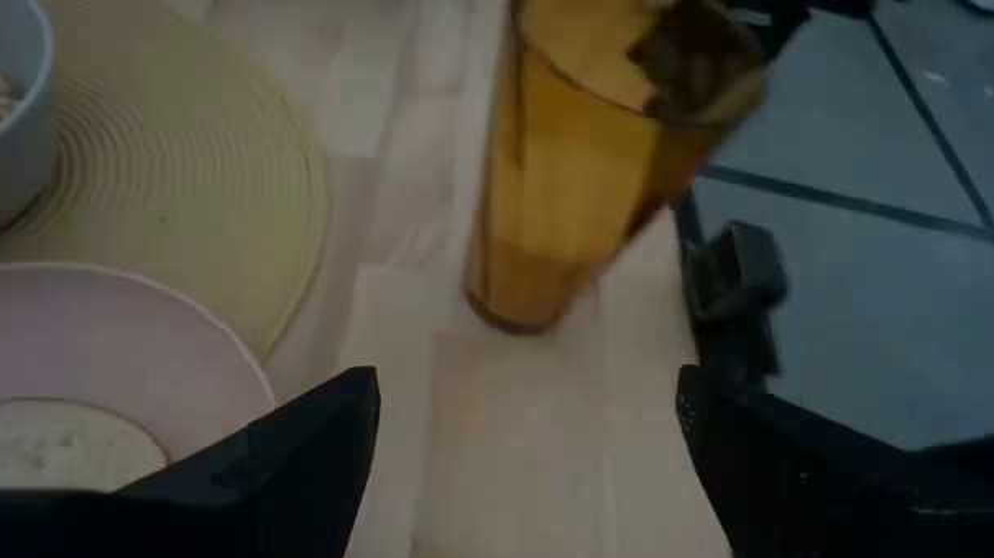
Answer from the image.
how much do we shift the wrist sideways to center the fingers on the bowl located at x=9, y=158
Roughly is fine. 21 centimeters left
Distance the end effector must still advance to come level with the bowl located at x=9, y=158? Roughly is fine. 13 centimeters
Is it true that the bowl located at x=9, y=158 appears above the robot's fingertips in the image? yes
